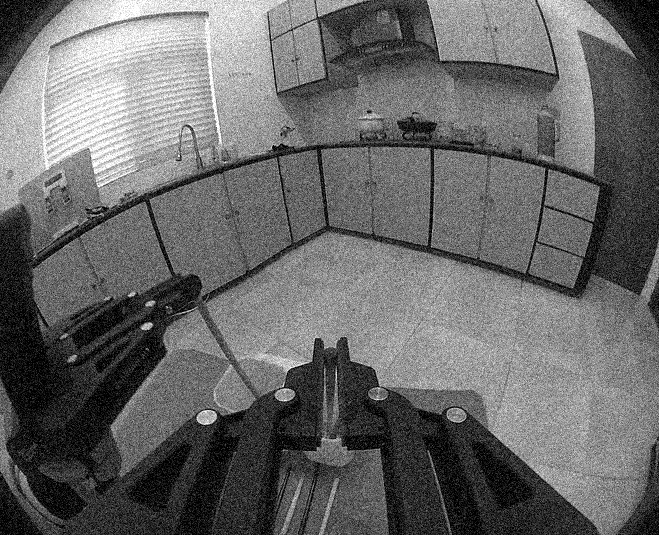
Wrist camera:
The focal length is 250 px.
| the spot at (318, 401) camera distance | 78 mm |
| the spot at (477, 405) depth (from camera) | 298 mm |
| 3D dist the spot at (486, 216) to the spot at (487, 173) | 278 mm |
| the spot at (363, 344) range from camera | 1101 mm |
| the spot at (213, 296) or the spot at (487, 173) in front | the spot at (487, 173) |
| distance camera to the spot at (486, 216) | 1318 mm |
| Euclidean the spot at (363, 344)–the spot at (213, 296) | 1043 mm |
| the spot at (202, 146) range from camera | 1611 mm |
